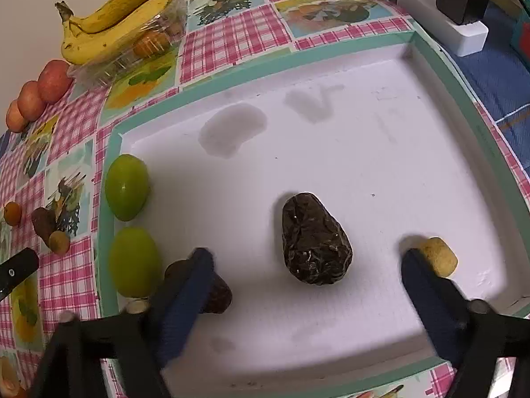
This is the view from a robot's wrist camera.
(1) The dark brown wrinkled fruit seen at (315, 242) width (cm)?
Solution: 4 cm.
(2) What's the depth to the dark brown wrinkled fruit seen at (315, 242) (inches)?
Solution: 5 in.
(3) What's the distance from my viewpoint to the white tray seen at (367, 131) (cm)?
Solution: 19 cm.
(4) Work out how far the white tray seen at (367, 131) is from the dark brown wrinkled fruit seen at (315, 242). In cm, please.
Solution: 10 cm.
